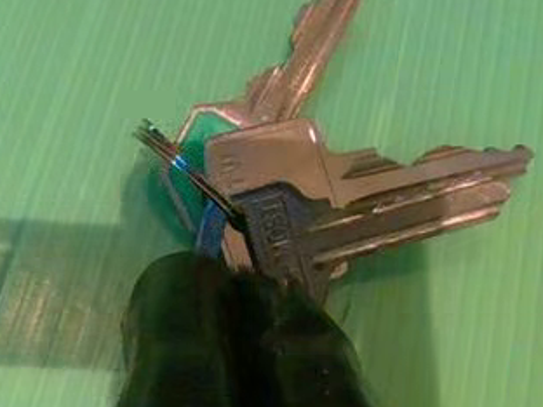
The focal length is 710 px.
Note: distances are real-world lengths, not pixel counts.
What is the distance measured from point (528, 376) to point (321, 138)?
0.180 ft

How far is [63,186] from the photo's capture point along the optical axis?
121mm

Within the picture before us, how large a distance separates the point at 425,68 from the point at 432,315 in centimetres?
5.0

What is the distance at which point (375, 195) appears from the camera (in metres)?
0.126

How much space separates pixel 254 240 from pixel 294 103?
38 mm

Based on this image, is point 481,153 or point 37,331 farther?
point 481,153

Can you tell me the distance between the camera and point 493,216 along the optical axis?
13.4 centimetres

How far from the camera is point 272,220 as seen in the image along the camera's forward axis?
0.388 feet

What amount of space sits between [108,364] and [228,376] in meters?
0.044

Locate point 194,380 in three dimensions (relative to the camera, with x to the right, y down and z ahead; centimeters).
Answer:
(-0.7, 1.7, 6.6)

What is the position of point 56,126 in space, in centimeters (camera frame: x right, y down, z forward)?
(-4.0, -1.4, 12.7)

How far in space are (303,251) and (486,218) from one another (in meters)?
0.037

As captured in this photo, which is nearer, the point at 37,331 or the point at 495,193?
the point at 37,331

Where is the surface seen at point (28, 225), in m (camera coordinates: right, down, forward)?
(-0.042, 0.004, 0.117)

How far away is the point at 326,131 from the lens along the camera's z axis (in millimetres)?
133

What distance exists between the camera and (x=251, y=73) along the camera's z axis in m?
0.135

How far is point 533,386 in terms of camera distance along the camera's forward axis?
123 millimetres

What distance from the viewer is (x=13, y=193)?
11.9cm

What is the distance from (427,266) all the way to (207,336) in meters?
0.061

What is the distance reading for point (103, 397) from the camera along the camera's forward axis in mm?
105
